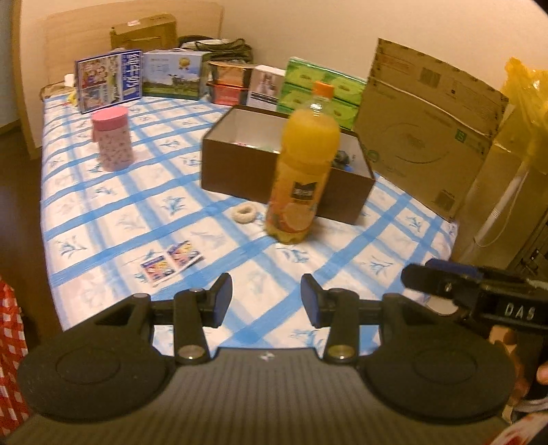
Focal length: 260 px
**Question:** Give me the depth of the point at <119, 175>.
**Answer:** 516 millimeters

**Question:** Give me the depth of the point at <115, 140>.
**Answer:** 488 millimeters

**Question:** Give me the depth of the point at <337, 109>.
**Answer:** 743 millimeters

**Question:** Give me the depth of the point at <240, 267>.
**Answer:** 403 millimeters

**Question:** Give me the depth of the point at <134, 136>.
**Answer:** 664 millimeters

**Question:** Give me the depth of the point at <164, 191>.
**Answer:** 506 millimeters

